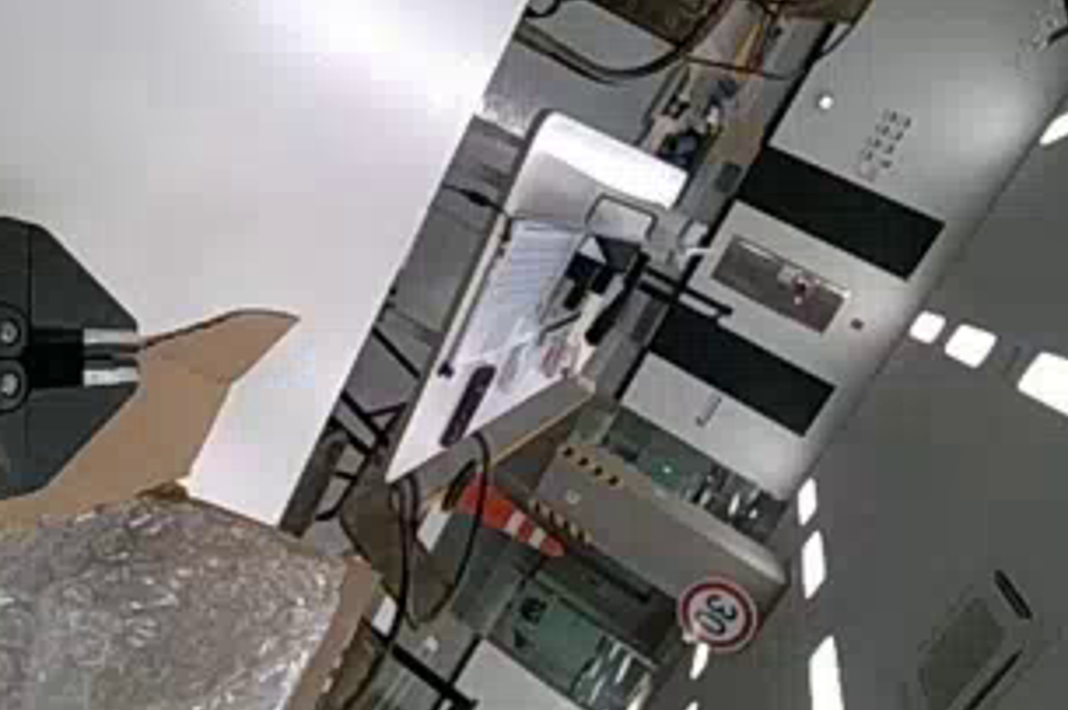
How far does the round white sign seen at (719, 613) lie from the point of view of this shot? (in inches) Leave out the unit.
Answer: 182.8
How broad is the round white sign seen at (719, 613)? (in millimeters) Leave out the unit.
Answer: 441
